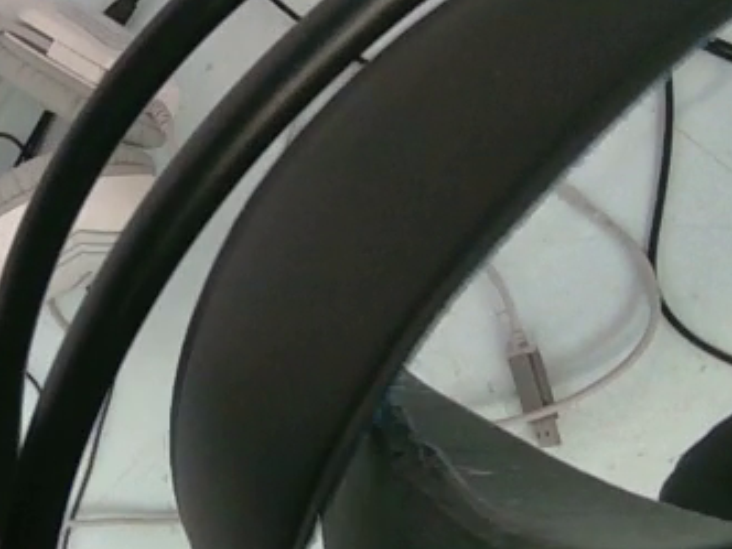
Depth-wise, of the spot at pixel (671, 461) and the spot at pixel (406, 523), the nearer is the spot at pixel (406, 523).
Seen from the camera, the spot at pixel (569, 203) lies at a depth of 19.5 in.
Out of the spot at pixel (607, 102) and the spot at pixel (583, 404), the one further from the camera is the spot at pixel (583, 404).
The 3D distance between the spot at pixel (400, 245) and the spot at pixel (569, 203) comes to 16.0 in.
